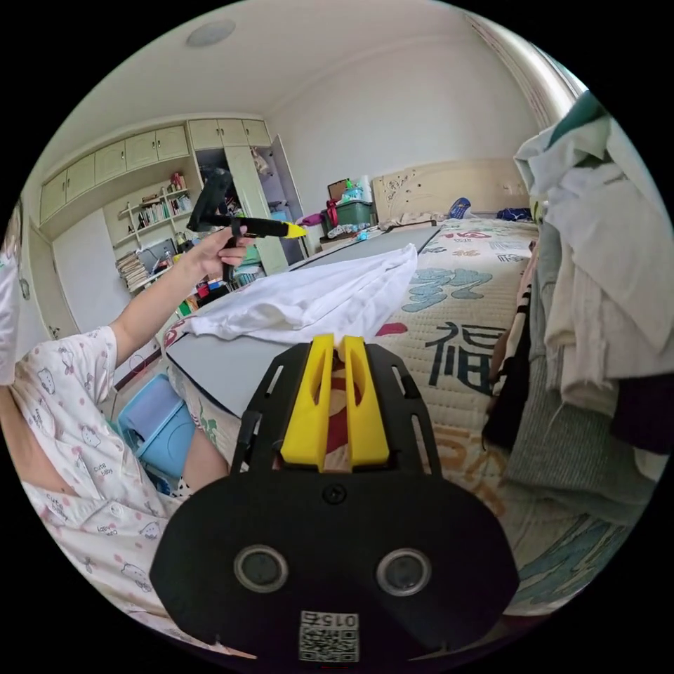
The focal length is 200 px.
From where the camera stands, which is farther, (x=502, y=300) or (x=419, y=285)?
(x=419, y=285)

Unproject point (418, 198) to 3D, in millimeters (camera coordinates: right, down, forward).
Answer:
(1166, -2007, 2206)

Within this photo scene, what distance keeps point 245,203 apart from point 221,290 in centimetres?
162.5

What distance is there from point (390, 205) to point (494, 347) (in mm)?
3115

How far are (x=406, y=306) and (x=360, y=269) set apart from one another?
0.197 meters

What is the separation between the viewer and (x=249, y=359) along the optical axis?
0.975 ft

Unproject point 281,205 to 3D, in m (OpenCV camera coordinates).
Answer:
(-1.106, -2.811, 3.440)

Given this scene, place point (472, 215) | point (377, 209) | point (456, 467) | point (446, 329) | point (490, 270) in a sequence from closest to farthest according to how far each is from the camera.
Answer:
point (456, 467)
point (446, 329)
point (490, 270)
point (472, 215)
point (377, 209)

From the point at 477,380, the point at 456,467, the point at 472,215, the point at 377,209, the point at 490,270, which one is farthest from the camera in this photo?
the point at 377,209

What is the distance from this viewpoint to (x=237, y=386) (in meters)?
0.248

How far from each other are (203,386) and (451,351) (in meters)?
0.362

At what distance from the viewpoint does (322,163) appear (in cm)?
259.9

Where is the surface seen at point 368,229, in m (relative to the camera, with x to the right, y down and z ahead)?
(0.426, -1.435, 2.294)

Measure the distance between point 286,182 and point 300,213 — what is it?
75.1 cm

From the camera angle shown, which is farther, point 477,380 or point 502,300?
point 502,300

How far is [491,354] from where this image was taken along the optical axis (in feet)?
0.598

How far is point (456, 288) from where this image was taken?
333 mm

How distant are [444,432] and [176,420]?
1.045 m

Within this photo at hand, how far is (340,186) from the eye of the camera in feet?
8.882

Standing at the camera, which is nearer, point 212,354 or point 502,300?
point 502,300

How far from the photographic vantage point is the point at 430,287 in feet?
1.203

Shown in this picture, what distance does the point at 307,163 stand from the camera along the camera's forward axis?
271.5 centimetres

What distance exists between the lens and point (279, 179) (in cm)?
316.8
